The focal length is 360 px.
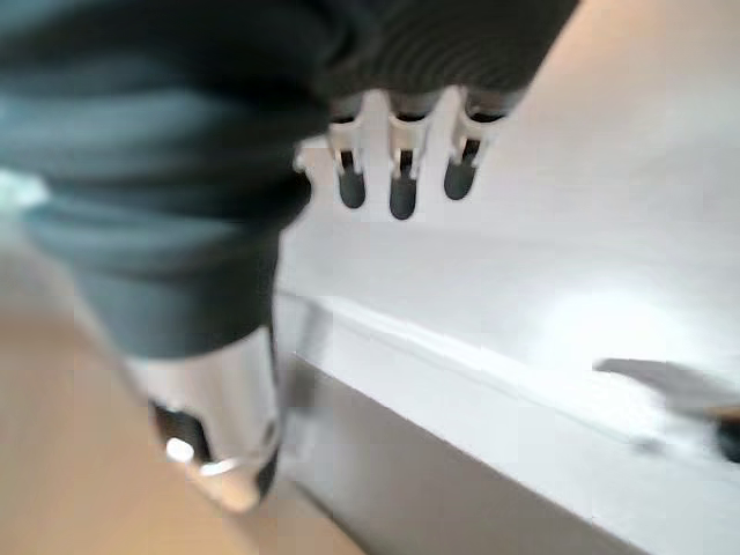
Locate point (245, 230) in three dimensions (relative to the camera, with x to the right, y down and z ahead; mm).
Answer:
(-19, -11, 65)

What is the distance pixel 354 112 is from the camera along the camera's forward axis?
5.58 inches

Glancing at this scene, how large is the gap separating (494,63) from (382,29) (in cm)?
3.2

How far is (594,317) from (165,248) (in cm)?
71.6

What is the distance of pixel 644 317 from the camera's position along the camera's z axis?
1.909 feet

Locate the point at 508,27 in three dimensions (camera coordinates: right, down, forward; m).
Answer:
(0.030, -0.051, 0.070)

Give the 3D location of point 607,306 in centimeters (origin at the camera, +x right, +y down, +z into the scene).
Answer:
(42.7, 2.0, 61.4)

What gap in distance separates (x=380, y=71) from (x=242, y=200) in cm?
3.7

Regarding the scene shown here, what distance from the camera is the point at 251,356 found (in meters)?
0.097

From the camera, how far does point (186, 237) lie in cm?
6.1

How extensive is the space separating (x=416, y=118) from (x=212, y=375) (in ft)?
0.383

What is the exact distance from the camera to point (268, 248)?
0.239 feet

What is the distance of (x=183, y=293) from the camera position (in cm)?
7.1

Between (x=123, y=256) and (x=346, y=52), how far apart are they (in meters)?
0.051

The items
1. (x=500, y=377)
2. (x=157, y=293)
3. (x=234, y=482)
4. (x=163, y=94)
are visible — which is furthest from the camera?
(x=500, y=377)

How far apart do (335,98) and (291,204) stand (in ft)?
0.076

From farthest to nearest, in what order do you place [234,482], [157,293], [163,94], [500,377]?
[500,377], [234,482], [157,293], [163,94]

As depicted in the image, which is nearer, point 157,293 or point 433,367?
point 157,293

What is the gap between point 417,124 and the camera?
5.68 inches

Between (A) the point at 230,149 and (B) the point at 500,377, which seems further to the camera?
(B) the point at 500,377

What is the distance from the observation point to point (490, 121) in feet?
0.448

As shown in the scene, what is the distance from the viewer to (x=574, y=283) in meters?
0.651

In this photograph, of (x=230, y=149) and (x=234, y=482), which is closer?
(x=230, y=149)
